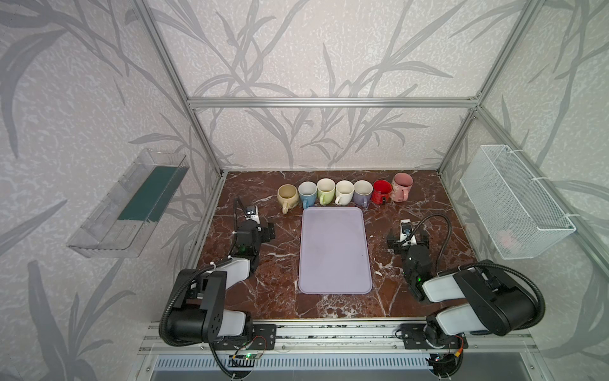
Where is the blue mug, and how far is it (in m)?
(307, 190), 1.064 m
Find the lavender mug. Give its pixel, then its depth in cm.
(363, 189), 107.9 cm
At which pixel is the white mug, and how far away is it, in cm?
(344, 189), 107.6 cm
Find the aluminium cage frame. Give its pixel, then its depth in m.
(193, 103), 0.959 m
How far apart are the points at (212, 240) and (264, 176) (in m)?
0.407
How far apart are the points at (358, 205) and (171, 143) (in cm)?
81.6
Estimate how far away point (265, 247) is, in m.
0.966
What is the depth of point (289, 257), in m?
0.936
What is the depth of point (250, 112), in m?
1.021
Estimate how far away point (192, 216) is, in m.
1.038
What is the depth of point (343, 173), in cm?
123.4
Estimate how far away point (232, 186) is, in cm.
117.5
